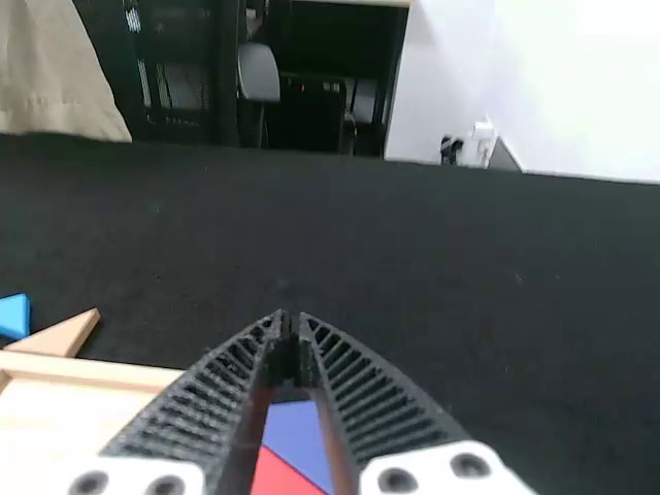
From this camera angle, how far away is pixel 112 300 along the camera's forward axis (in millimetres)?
272

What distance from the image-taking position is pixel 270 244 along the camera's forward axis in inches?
12.65

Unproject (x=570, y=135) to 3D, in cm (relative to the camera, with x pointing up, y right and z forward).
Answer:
(24.6, 57.9, 110.4)

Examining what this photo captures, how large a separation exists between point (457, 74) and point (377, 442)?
1888 millimetres

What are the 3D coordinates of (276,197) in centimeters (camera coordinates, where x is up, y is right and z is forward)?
(3.4, -3.7, 37.0)

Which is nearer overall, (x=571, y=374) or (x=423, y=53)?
(x=571, y=374)

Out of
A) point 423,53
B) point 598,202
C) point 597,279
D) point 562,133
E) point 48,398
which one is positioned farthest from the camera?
point 423,53

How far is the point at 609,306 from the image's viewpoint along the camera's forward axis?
297mm

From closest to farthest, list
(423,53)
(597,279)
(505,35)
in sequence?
(597,279), (505,35), (423,53)

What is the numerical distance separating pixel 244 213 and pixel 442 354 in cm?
17.6

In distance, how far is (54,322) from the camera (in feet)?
0.848

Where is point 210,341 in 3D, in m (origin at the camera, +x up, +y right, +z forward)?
(-0.055, -0.061, 0.252)

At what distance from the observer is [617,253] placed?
339mm

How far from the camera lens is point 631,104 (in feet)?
2.924

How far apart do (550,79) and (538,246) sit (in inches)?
41.16

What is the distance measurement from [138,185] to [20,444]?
21.7 cm

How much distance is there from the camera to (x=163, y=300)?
27.3 cm

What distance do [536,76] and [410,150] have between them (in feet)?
2.657

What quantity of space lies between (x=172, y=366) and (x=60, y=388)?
52mm

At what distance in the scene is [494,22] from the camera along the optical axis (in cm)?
160.1

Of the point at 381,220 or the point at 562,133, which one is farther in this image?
the point at 562,133

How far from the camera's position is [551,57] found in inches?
47.10
